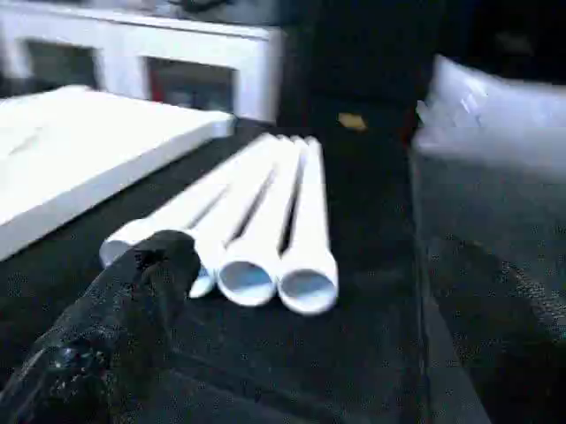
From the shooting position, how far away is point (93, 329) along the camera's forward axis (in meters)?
0.062

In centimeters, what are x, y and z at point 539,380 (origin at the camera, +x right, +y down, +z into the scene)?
(4.2, 2.7, 5.7)

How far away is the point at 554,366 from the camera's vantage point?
5.6 cm

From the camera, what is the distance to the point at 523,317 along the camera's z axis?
5.9 cm

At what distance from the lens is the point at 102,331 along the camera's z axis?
62 mm

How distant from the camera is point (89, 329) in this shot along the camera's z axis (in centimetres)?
6.2

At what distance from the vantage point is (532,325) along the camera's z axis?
5.7cm

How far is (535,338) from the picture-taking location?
0.057 m

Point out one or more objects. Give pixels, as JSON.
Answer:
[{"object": "legs", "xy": [257, 230]}]

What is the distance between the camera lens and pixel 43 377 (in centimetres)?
5.4
